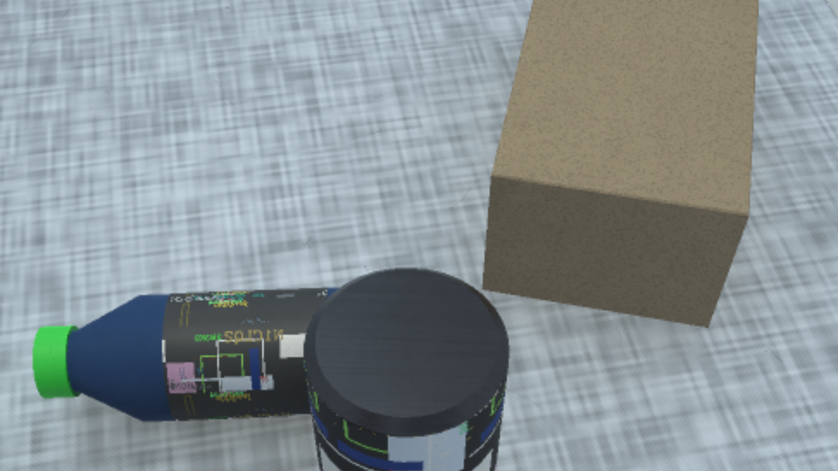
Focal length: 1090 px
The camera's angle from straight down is 41 degrees.
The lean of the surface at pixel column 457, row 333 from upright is 90 degrees.
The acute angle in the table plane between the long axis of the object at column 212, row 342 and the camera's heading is 87 degrees.
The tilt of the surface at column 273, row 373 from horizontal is 53 degrees.
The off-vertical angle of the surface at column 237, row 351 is 58 degrees.
